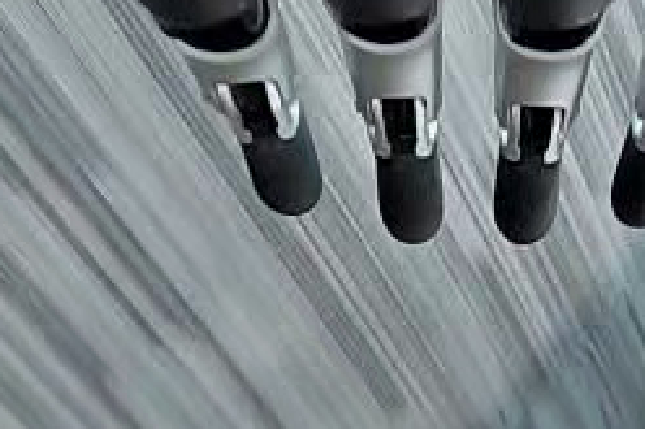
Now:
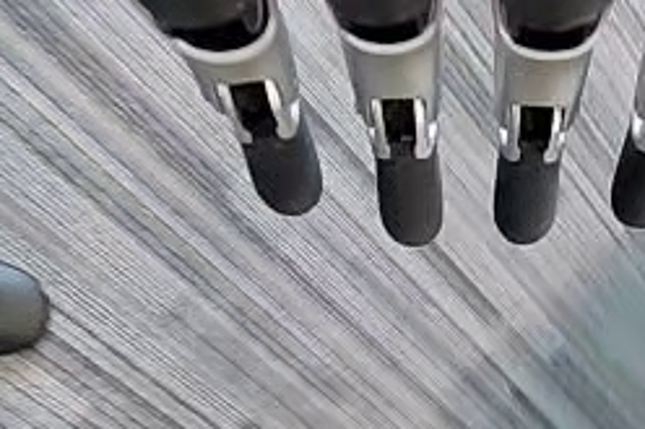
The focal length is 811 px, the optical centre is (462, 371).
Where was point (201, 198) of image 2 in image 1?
[83, 382]
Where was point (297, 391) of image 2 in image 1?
out of view
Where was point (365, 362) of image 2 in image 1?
out of view
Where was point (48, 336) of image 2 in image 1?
out of view
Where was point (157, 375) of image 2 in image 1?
out of view
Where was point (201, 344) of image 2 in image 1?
out of view
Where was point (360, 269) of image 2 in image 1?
out of view
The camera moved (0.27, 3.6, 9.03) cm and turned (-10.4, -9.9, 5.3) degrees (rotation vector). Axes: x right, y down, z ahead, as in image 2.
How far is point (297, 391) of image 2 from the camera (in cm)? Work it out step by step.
Match in image 1: out of view, so can't triangulate
Estimated depth ≈ 61.0 cm
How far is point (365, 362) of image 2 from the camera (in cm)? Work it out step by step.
Match in image 1: out of view, so can't triangulate
Estimated depth ≈ 63.1 cm
